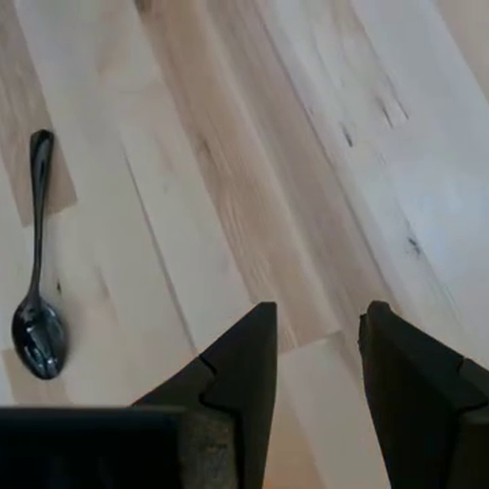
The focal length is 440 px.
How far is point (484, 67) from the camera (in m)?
0.26
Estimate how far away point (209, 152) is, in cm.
28.5
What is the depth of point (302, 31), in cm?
28.1
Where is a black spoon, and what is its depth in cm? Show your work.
Position in the image: (37, 325)
Edges: (39, 131), (39, 376)
Apparent size = 376 - 131 = 245 px
True size: about 16.9 cm
Depth = focal length * true size / apparent size = 440 * 16.9 / 245 = 30.4 cm
